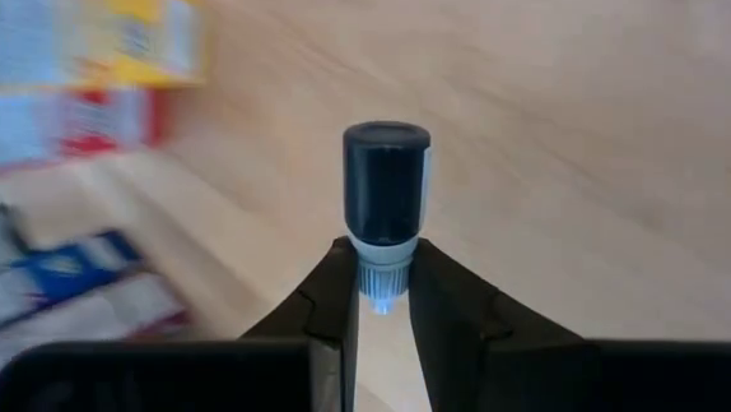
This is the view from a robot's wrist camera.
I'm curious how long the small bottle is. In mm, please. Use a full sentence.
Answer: At its longest, the small bottle measures roughly 47 mm.
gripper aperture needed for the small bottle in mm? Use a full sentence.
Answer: The width across the small bottle works out to 17 mm.
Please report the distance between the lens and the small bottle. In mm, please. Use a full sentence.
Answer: In camera coordinates, the small bottle has a depth of 84 mm.
